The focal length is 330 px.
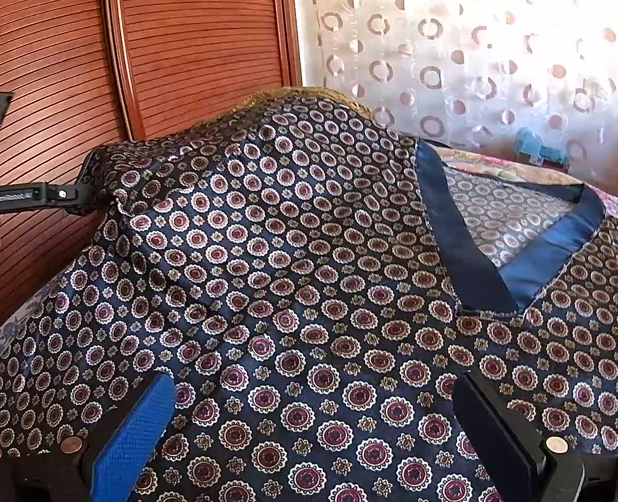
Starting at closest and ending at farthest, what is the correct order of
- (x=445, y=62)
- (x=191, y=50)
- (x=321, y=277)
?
1. (x=321, y=277)
2. (x=191, y=50)
3. (x=445, y=62)

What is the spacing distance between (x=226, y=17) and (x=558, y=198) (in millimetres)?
1020

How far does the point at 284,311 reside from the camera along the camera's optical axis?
0.173 metres

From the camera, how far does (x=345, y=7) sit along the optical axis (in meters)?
1.616

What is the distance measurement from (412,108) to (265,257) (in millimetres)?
1891

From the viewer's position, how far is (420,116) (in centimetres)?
177.5

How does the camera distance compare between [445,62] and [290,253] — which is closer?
[290,253]

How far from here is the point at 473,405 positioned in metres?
0.084

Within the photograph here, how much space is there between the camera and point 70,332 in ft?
0.555

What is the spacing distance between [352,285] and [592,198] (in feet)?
0.934

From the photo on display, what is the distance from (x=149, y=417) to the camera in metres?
0.083

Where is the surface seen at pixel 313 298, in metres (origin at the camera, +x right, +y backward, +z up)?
(0.002, -0.178, -0.026)

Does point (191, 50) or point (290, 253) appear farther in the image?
point (191, 50)

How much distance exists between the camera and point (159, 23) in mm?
652

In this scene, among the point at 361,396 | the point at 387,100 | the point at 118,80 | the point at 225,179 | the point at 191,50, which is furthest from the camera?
the point at 387,100

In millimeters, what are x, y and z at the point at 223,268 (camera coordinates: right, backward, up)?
(-53, -202, -11)

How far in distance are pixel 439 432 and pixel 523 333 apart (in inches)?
2.78

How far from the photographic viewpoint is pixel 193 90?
0.829 metres

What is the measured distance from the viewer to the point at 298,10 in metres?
1.762

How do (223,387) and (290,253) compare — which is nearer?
(223,387)

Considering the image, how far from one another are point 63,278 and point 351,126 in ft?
0.919

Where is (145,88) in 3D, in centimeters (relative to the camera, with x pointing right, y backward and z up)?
(-41.3, -69.7, 42.3)

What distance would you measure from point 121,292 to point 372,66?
200.6 cm
